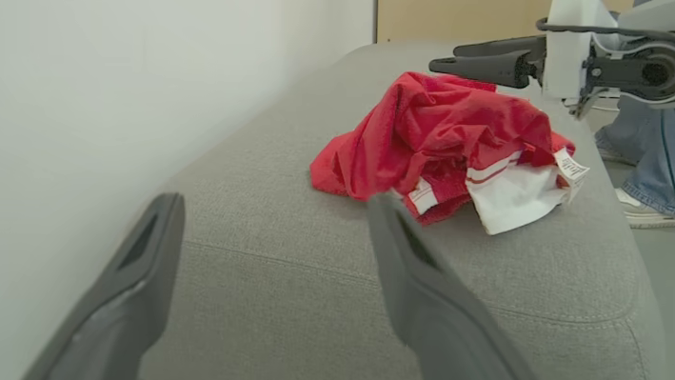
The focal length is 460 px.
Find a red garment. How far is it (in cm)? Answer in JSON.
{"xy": [443, 127], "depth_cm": 45.1}
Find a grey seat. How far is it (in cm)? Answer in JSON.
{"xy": [278, 352], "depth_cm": 49.4}
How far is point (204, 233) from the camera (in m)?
0.538
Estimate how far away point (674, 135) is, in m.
1.021
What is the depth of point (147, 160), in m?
0.877
